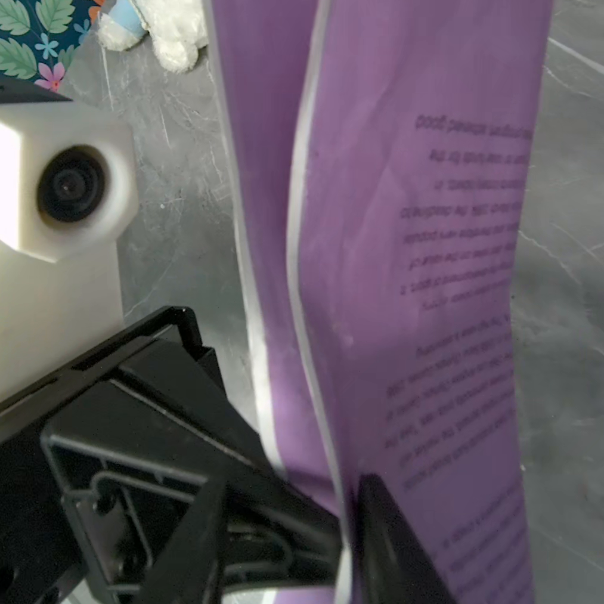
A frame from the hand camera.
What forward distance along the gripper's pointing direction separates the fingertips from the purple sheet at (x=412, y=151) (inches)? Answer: Approximately 1.5 in.
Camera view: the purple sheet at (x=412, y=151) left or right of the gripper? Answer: Easy: right.
